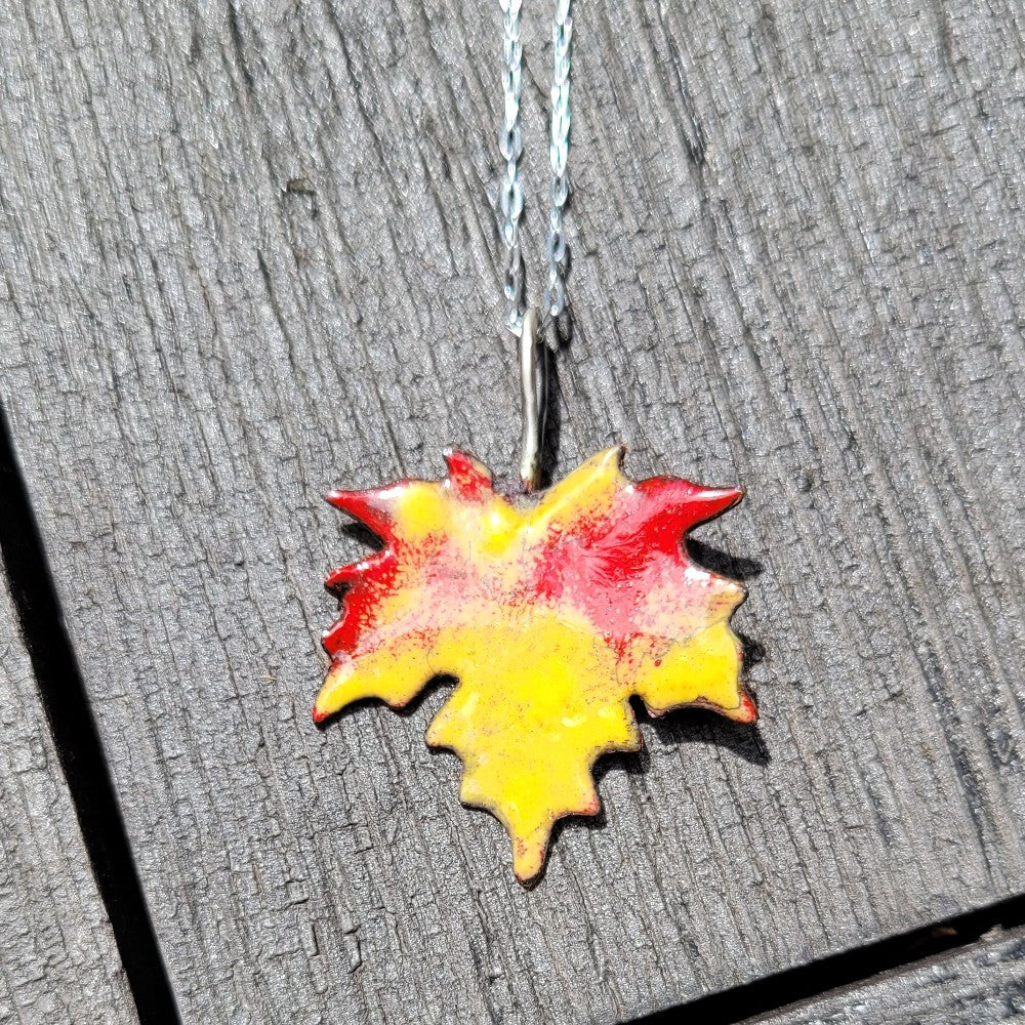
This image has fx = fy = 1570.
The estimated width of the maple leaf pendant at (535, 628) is 3.0 cm.
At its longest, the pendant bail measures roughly 1.4 cm.
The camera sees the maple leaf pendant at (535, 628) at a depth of 11.6 cm.
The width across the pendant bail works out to 0.2 cm.
